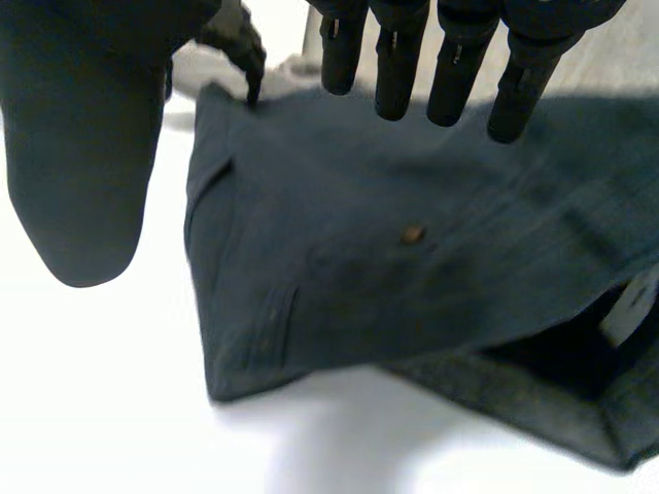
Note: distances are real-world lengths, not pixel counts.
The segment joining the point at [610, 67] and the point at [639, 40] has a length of 4 centimetres.
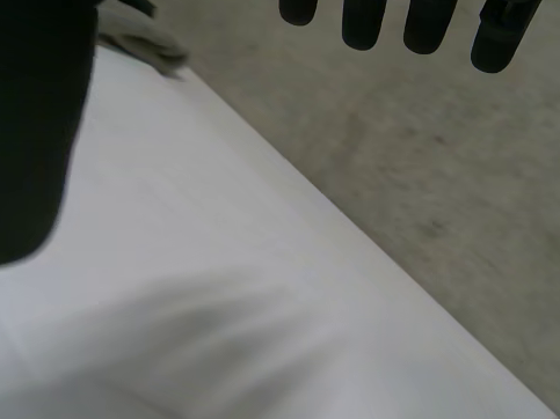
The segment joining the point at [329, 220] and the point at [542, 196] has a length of 26 centimetres.
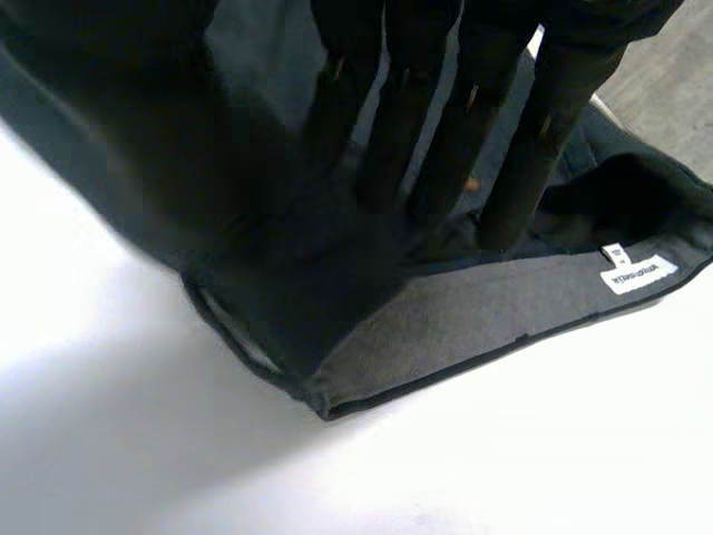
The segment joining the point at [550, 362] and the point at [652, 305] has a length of 13 centimetres.
